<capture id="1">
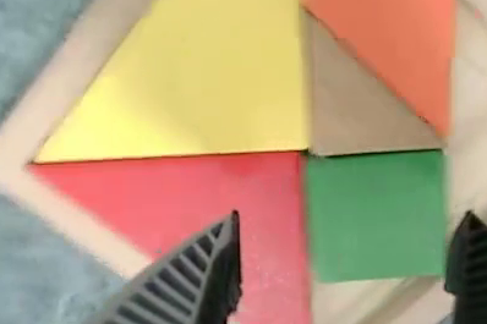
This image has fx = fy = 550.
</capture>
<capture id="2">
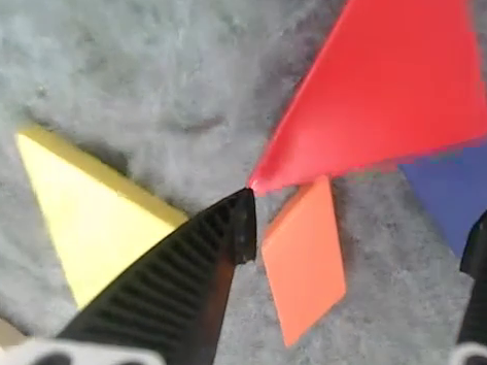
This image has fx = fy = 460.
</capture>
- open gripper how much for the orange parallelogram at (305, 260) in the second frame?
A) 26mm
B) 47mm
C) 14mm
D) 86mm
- A)
